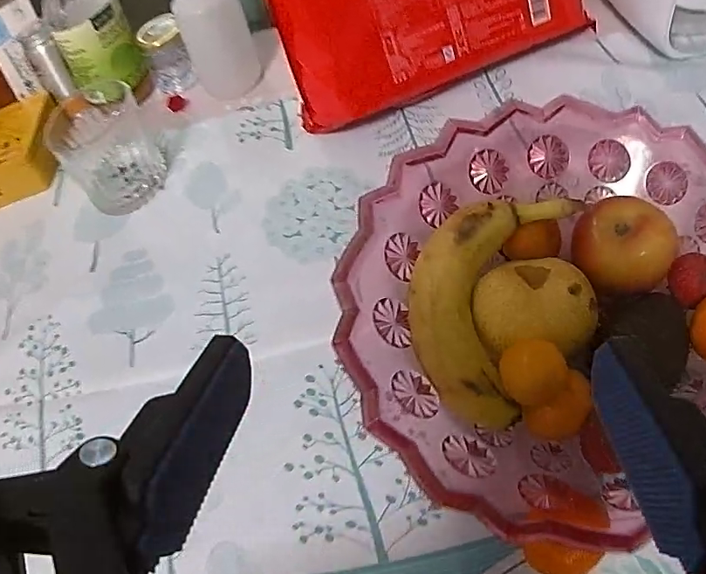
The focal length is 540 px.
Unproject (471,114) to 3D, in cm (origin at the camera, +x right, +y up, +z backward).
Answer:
(9.8, 14.3, -42.3)

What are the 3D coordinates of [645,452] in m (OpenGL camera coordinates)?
(0.051, -0.032, -0.084)

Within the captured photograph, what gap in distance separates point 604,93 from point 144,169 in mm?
401

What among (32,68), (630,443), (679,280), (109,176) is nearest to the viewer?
(630,443)

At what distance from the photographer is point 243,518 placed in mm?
295

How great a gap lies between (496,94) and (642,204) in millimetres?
198

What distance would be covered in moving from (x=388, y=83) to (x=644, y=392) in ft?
1.164

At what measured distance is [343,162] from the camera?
416 millimetres

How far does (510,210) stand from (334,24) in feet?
0.621

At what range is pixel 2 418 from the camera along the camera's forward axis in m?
0.347

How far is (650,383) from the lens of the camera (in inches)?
3.59

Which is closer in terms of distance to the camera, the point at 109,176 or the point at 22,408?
the point at 22,408

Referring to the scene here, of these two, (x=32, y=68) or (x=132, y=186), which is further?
(x=32, y=68)

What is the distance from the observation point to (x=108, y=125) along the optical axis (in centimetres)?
36.5

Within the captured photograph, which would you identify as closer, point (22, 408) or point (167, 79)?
point (22, 408)

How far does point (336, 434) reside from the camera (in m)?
0.313

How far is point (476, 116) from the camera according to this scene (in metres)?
0.419

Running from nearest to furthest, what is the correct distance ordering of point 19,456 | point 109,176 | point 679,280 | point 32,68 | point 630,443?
point 630,443
point 679,280
point 19,456
point 109,176
point 32,68

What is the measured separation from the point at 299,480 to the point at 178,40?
1.296 feet

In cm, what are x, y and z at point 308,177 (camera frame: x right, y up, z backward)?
(-3.5, 8.4, -41.3)

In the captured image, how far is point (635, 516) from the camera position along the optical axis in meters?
0.203

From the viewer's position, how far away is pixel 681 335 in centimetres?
25.2

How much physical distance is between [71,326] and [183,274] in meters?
0.104
